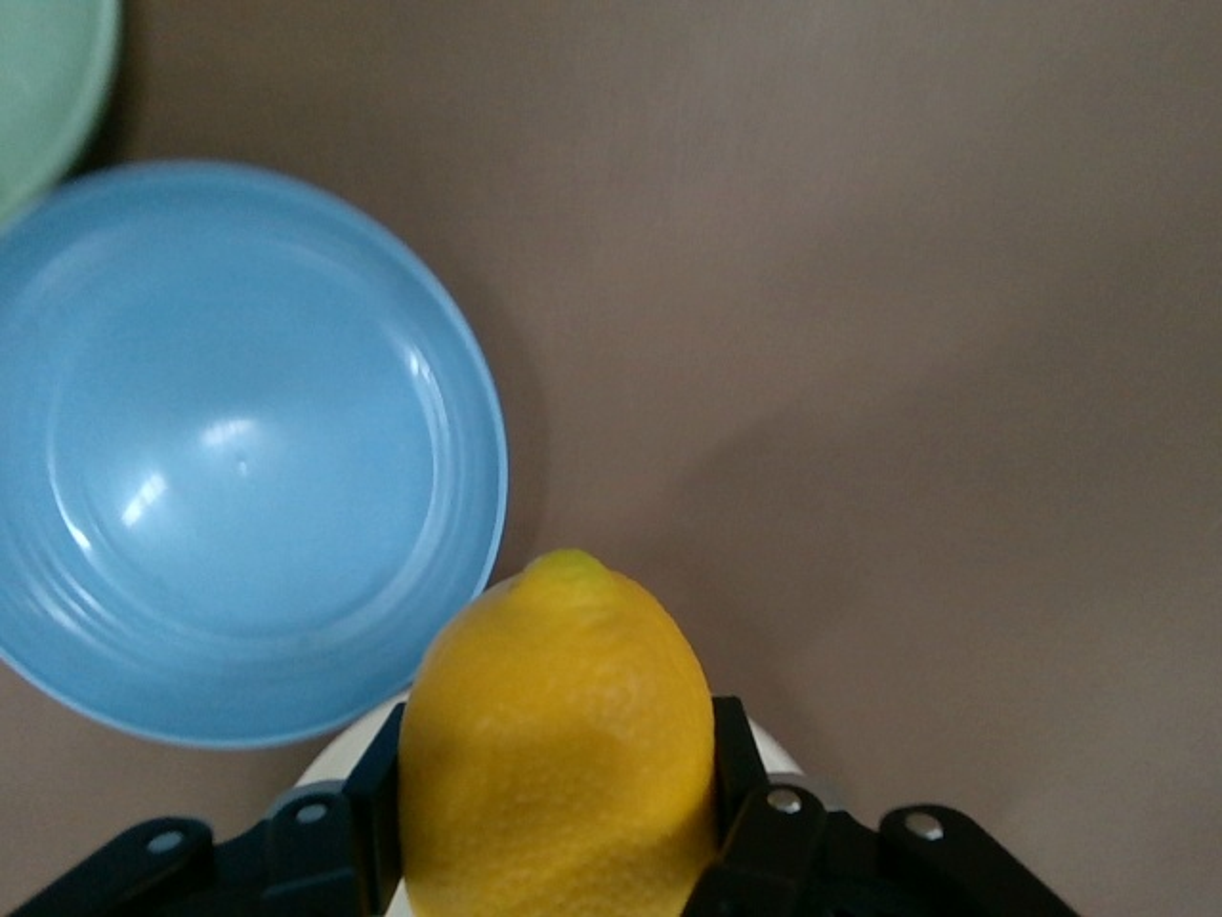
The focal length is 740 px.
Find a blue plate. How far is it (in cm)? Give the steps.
Pixel: (252, 430)
Edge pixels: (253, 170), (253, 746)
Apparent span = 746 - 170 = 576 px
Actual span ≈ 19.2 cm
Distance = focal length × actual span / apparent span = 740 × 19.2 / 576 = 24.7 cm
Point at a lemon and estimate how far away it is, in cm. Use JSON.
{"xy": [558, 734], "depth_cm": 11.7}
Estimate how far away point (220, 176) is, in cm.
23.1
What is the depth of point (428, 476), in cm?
26.0
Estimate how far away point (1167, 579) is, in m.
0.294
